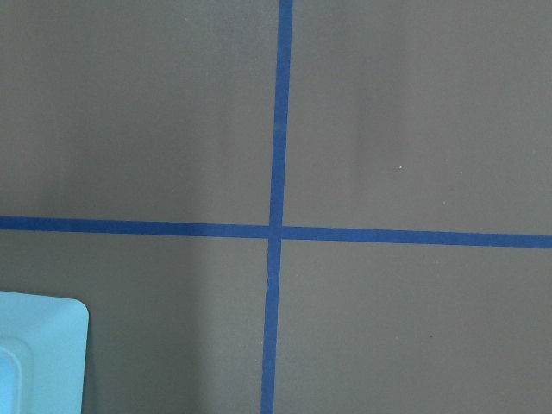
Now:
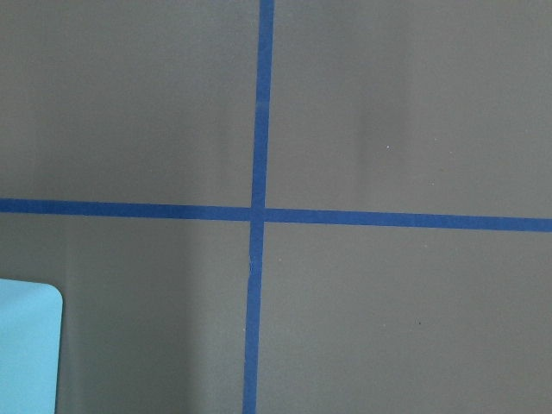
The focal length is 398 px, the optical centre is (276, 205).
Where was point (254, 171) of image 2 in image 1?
[272, 190]
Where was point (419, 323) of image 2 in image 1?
[430, 336]
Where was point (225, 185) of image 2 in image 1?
[244, 204]
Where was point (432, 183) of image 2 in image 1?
[443, 201]
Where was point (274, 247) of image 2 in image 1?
[291, 264]
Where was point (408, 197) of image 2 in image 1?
[420, 215]
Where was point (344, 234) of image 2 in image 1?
[358, 250]
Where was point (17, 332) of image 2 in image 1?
[52, 349]
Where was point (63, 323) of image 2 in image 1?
[89, 336]
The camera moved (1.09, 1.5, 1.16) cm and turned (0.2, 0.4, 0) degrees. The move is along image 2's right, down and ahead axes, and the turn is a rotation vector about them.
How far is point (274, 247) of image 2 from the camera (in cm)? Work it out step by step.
Same point in image 1: (291, 264)
Lens distortion: small
Corrected for the turn = (291, 264) rotated by (-0.2, -0.4, 0) degrees = (288, 265)
Shift in y = 265 - 247 = 18 px
Pixels from centre = 265 - 205 = 60 px
Depth = (focal length * move down - pixels from centre * move ahead) / shift = (398 * 1.5 - 60 * 1.16) / 18 = (597 - 69.6) / 18 = 527.4 / 18 = 29.3 cm
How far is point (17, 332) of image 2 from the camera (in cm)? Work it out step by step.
Same point in image 1: (52, 349)
Lens distortion: small
Corrected for the turn = (52, 349) rotated by (-0.2, -0.4, 0) degrees = (48, 351)
Shift in x = 48 - 17 = 31 px
Pixels from centre = 48 - 276 = -228 px
Depth = (focal length * move right - pixels from centre * move ahead) / shift = (398 * 1.09 - (-228) * 1.16) / 31 = (433.82 - (-264.48)) / 31 = 698.3 / 31 = 22.5 cm
